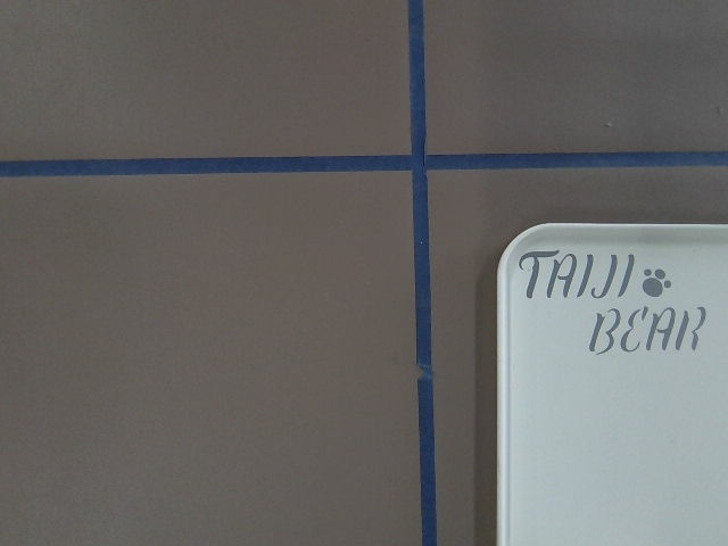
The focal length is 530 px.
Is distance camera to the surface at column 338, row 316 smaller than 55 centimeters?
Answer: yes
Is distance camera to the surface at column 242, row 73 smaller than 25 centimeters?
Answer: no
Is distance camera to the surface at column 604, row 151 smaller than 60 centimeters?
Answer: yes
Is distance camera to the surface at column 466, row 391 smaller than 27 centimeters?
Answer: no
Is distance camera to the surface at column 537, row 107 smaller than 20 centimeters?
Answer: no
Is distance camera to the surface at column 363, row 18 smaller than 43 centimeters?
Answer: yes
